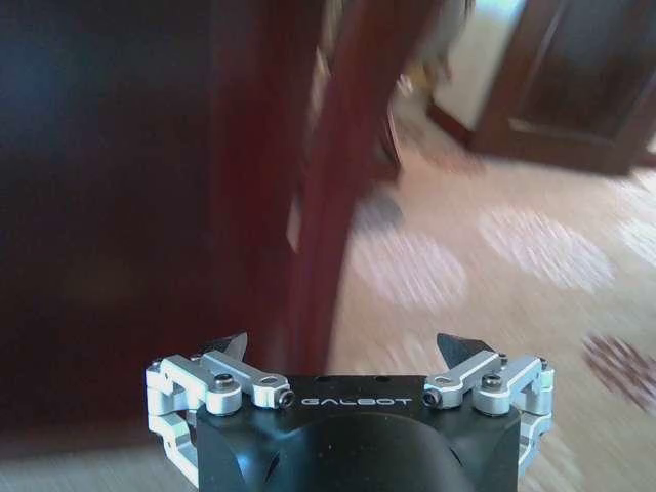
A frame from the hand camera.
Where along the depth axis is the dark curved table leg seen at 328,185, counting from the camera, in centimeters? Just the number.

45.4

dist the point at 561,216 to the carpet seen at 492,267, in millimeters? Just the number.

543

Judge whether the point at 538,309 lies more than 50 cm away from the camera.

yes

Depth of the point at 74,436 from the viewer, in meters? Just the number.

0.594

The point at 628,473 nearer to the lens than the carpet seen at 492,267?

yes

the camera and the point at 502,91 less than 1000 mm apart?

no

